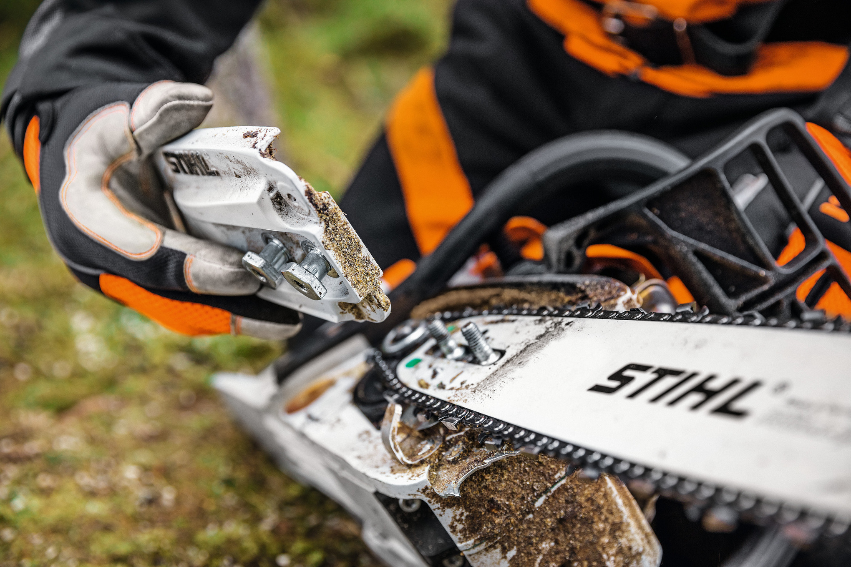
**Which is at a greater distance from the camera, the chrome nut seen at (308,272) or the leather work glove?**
leather work glove

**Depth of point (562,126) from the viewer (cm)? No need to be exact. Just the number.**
55

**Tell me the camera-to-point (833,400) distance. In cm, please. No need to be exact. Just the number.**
25

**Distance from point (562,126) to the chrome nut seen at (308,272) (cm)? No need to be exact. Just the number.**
30

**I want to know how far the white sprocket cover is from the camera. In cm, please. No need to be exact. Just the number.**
32

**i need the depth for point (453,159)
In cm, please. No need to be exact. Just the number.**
57

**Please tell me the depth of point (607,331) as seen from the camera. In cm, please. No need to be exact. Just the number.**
32

